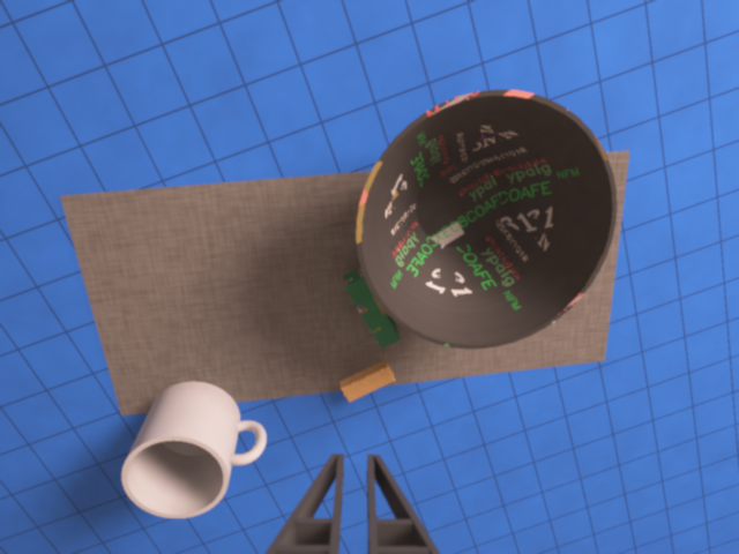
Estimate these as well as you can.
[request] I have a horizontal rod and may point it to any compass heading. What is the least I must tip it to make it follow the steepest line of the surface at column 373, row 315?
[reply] 0°.
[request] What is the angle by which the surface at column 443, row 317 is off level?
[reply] 59°.
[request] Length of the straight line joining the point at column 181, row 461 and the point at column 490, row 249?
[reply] 38 centimeters.
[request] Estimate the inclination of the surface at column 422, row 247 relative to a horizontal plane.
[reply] 51°.
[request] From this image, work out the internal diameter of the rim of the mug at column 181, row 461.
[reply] 8 centimeters.
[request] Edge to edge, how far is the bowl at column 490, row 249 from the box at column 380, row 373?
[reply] 10 centimeters.
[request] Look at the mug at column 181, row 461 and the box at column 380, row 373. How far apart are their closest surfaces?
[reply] 9 centimeters.
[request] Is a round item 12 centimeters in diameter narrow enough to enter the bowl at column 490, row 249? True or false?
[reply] True.
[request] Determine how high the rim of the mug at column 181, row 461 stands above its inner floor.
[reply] 8 centimeters.
